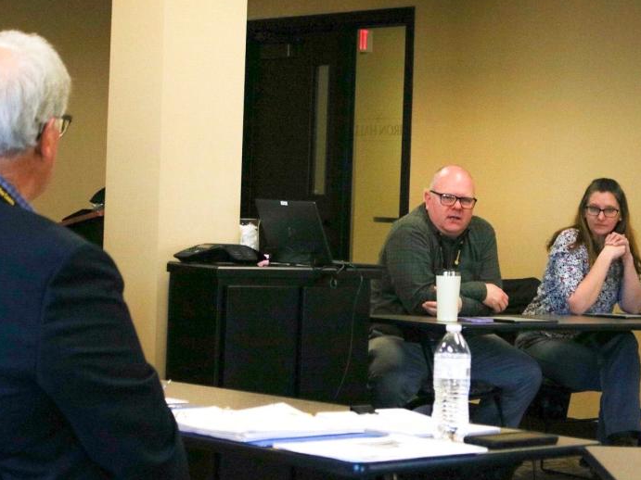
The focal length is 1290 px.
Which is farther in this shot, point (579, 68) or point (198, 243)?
point (579, 68)

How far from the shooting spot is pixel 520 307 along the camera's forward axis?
20.0 feet

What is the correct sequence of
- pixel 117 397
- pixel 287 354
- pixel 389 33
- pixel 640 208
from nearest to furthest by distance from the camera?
pixel 117 397, pixel 287 354, pixel 640 208, pixel 389 33

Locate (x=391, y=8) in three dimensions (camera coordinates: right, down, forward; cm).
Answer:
(46, -152, 847)

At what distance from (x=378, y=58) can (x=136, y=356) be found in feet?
23.0

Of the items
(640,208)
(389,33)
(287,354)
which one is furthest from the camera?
(389,33)

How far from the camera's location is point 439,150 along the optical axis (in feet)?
27.1

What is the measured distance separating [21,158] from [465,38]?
20.9 feet

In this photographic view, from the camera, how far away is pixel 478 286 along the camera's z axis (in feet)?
18.1

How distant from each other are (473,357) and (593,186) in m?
1.05

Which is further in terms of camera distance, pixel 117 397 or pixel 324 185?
pixel 324 185

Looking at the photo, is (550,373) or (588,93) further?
(588,93)

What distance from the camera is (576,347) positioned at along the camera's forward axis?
18.9 feet

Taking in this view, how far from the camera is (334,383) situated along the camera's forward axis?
5.09 metres

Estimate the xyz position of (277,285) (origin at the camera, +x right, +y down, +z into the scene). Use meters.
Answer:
(-0.16, 0.17, 4.93)

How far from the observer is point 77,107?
9.02m

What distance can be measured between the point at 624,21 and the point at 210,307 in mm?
3578

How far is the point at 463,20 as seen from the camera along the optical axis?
8144 millimetres

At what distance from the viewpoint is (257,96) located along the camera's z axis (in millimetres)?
9389

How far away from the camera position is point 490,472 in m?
2.67

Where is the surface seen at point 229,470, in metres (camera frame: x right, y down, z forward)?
(-0.33, 0.84, 4.74)

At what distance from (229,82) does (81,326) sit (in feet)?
11.7

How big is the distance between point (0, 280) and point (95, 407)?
23cm
